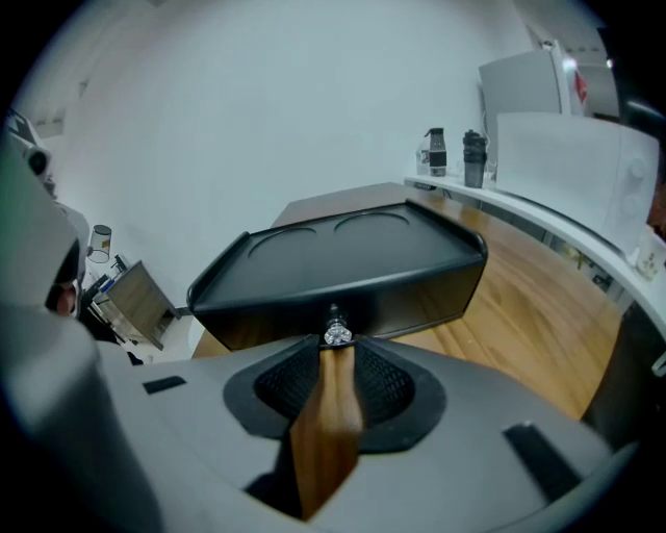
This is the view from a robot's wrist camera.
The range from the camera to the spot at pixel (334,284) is 4.0 inches.
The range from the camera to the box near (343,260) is 5.1 inches.
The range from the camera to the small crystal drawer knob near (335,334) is 4.4 inches.
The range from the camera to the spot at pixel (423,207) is 6.2 inches.
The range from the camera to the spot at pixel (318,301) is 4.0 inches.
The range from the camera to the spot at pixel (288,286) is 4.3 inches.
